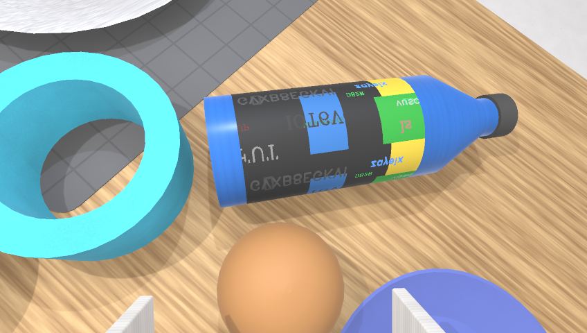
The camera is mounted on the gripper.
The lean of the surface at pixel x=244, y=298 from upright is 54 deg.
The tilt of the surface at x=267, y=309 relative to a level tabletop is 23 deg.
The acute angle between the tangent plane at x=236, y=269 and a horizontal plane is 50 deg.
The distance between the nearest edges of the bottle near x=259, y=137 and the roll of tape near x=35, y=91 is 0.6 inches.
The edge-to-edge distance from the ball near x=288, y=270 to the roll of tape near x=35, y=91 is 1.7 inches.
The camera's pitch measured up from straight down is 19 deg.
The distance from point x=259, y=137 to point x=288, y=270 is 2.6 inches.
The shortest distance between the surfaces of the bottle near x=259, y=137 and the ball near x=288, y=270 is 0.6 inches.
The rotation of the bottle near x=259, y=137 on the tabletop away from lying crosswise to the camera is 11 deg.
